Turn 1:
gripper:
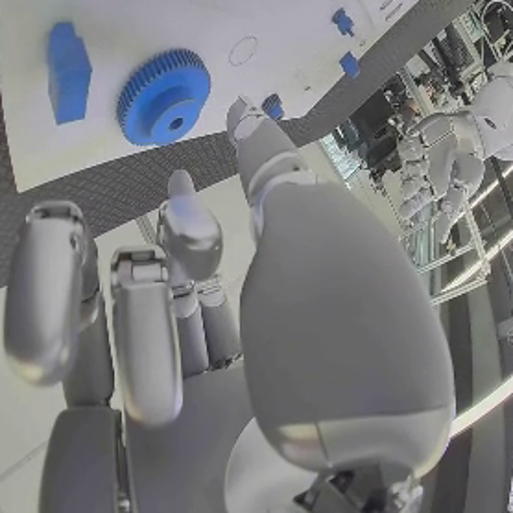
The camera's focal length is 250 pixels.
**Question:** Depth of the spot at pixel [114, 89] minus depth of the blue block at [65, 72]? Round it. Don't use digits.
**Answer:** five centimetres

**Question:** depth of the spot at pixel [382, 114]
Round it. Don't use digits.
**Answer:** one hundred sixty centimetres

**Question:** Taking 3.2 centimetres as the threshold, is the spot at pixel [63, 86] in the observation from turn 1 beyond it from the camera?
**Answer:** yes

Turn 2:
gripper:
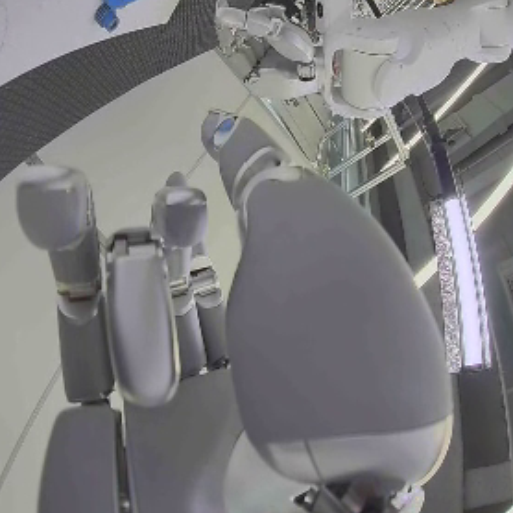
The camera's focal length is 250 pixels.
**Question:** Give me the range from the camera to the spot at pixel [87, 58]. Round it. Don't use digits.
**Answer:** twenty-three centimetres

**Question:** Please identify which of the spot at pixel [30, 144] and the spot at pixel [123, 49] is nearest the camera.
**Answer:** the spot at pixel [30, 144]

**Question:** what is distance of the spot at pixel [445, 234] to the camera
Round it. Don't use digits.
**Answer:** fifty-six centimetres

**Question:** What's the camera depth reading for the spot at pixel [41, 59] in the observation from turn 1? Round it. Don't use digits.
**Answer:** six centimetres

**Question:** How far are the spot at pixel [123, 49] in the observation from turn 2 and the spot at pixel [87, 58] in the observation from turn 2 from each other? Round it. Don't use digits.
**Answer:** seven centimetres

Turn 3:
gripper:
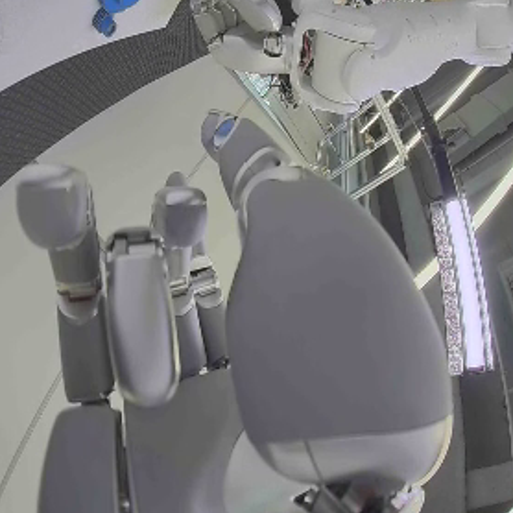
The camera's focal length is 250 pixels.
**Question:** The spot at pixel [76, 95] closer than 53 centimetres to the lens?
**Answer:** yes

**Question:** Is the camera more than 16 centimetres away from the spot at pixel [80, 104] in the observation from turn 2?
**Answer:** yes

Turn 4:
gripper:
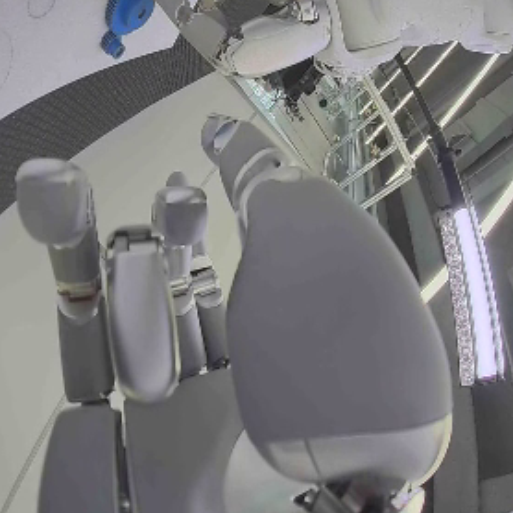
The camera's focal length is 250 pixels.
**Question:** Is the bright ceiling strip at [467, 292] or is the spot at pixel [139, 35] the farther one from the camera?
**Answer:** the bright ceiling strip at [467, 292]

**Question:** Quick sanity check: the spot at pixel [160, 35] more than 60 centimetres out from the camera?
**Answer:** no

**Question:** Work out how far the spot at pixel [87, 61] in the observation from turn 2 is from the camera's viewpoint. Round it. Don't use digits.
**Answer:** twenty-four centimetres

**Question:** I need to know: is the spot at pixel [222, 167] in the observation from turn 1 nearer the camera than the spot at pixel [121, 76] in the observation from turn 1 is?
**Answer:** no

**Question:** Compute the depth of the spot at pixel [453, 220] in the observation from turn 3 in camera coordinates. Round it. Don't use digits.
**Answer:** fifty-five centimetres

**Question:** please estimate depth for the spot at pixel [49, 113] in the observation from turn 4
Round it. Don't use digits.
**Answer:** twenty-one centimetres

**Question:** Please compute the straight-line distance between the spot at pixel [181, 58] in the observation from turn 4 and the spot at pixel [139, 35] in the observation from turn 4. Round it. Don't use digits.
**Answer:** twenty centimetres

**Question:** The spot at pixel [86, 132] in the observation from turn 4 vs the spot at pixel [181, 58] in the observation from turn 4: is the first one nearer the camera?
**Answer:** yes

